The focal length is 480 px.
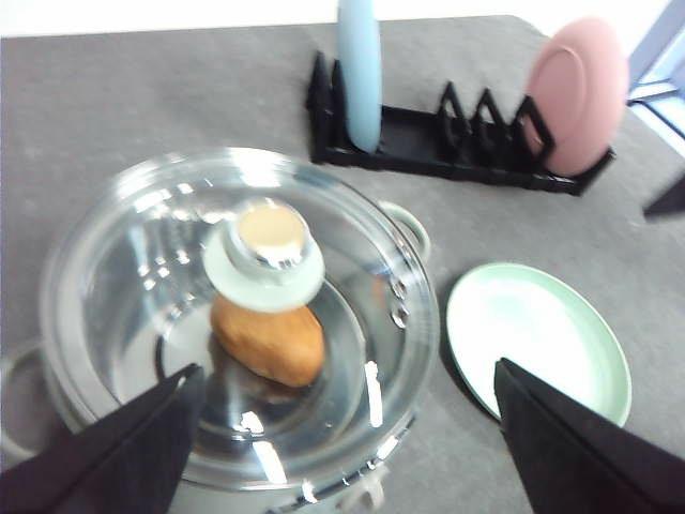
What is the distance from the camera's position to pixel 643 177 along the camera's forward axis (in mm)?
807

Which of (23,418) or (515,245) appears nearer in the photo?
(23,418)

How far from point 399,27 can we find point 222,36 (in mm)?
346

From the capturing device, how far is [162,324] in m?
0.390

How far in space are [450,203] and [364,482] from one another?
0.417 metres

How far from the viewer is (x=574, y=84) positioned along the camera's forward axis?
1.955 ft

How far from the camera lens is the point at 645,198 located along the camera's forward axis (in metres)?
0.772

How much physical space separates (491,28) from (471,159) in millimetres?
485

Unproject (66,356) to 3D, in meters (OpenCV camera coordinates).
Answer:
(-0.154, 0.053, 0.261)

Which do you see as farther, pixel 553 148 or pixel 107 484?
pixel 553 148

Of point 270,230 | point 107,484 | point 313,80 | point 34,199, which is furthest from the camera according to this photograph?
point 313,80

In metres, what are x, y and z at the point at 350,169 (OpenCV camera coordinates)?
(-0.008, -0.111, 0.623)

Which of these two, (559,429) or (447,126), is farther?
(447,126)

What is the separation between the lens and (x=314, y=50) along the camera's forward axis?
2.526 feet

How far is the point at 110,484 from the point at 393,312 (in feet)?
0.850

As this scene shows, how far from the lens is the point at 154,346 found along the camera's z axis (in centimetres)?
38.1

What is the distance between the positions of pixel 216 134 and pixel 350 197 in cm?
27.9

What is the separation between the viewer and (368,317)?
0.411 m

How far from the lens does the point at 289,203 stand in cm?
39.8

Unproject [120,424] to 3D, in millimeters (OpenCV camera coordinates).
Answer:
(-44, 31, 91)

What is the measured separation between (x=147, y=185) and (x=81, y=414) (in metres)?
0.159

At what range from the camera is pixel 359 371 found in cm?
41.1

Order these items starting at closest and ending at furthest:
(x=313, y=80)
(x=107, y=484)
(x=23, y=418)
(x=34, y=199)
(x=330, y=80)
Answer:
1. (x=107, y=484)
2. (x=23, y=418)
3. (x=34, y=199)
4. (x=330, y=80)
5. (x=313, y=80)
